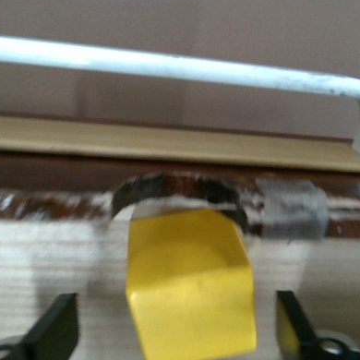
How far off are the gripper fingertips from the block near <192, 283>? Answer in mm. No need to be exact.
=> 34mm
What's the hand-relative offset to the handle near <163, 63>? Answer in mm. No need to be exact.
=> 2mm left / 100mm up / 35mm back
